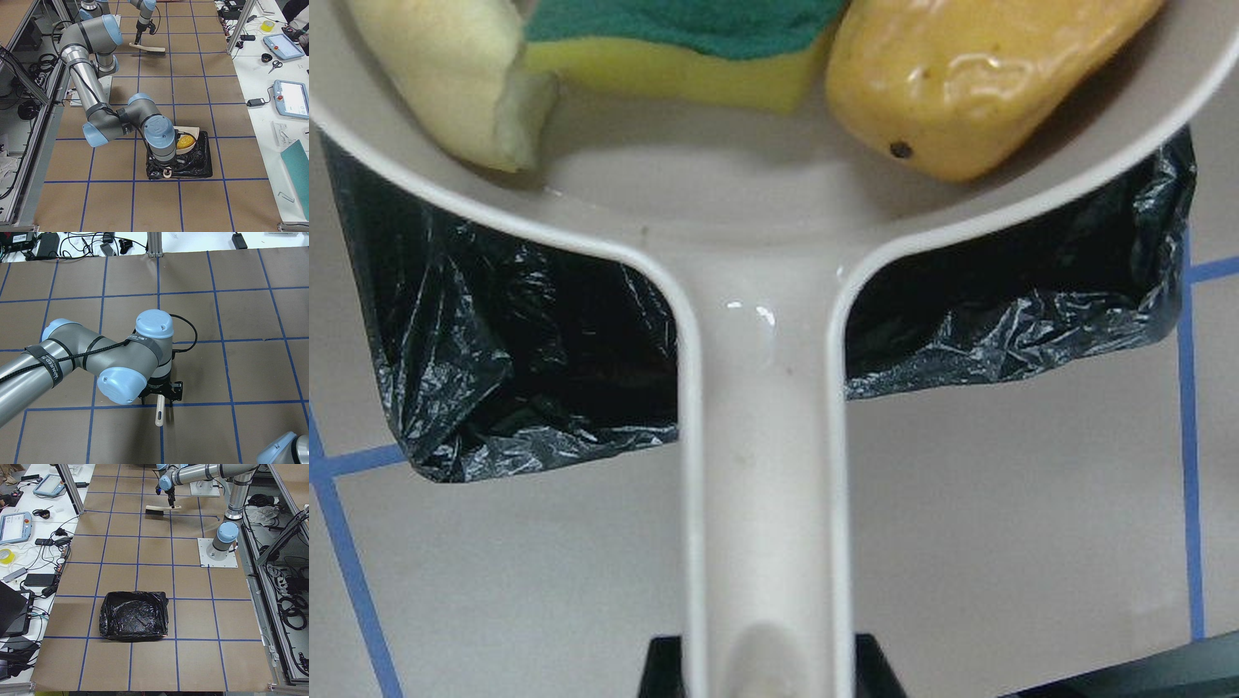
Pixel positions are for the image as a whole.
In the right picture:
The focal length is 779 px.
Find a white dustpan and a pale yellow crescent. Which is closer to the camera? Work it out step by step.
White dustpan: pixel (763, 487), depth ~ 14.6 cm
Pale yellow crescent: pixel (450, 85), depth ~ 19.0 cm
Comparison: 14.6 < 19.0
Answer: white dustpan
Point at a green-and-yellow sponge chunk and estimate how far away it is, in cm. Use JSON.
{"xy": [668, 42], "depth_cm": 18.4}
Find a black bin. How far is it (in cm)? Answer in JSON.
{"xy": [500, 368], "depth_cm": 29.3}
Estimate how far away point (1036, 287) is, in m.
0.291
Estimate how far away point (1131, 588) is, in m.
0.478
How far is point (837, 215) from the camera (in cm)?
20.1
